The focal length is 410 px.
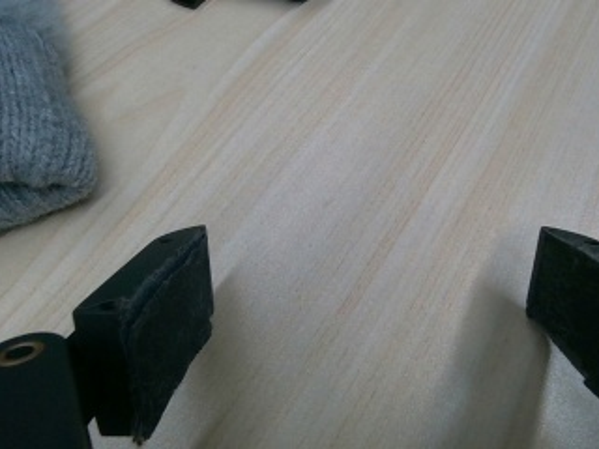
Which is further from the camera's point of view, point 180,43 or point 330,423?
point 180,43

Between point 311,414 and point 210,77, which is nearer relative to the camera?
point 311,414

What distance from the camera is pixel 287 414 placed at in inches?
3.68

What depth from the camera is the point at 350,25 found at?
0.509ft

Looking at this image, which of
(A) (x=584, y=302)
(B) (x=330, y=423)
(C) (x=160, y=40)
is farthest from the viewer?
(C) (x=160, y=40)

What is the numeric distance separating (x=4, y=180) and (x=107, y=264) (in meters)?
0.031

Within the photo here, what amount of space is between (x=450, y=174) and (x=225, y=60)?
90 millimetres

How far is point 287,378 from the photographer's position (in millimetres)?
97

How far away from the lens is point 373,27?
154mm

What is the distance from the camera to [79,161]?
0.365 ft

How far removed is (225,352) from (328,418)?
1.15 inches

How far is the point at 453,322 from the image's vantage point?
0.100m

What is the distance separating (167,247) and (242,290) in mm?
33

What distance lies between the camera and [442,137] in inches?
5.01

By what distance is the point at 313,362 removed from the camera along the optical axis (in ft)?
0.323

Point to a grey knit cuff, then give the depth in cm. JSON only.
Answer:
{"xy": [2, 120], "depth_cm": 10.3}

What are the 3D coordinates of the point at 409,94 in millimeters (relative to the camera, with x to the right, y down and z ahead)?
(38, -45, 137)

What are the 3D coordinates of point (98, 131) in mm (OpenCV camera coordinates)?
(-65, -30, 137)
